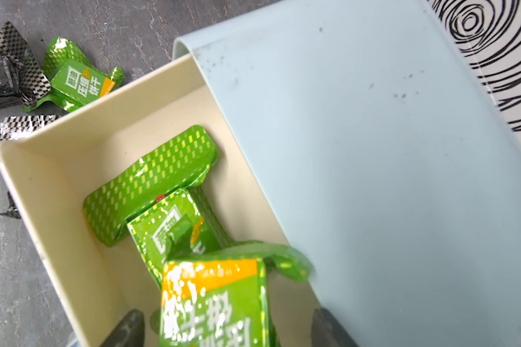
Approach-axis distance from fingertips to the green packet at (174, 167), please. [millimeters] 60 millimeters.
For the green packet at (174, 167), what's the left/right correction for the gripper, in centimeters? Left by 2.7 centimeters.
